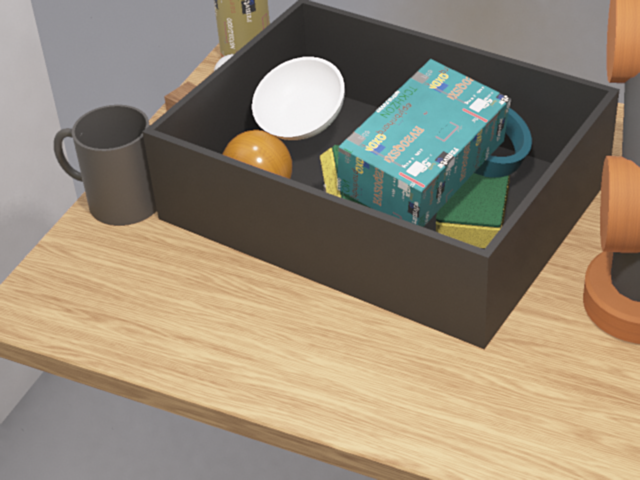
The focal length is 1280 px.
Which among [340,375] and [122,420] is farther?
[122,420]

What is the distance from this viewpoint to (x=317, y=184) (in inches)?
56.48

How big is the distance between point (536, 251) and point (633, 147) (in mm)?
162

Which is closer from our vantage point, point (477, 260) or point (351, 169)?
point (477, 260)

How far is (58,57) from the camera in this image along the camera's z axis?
284.7 centimetres

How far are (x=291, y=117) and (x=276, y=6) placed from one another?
1.59 meters

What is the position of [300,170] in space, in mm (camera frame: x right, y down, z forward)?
(-22, -79, 1455)

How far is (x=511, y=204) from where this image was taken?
4.560 feet

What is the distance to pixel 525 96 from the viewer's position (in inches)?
55.25

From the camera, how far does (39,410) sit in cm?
206.4

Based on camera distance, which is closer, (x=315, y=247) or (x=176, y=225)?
(x=315, y=247)

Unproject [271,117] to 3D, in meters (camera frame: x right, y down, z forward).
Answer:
(-0.054, -0.136, 1.424)

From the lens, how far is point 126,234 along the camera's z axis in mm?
1393

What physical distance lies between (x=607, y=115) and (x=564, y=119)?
0.227ft

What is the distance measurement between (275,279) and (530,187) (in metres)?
0.31

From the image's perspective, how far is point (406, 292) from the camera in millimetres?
1248

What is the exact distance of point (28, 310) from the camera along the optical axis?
131.2 centimetres
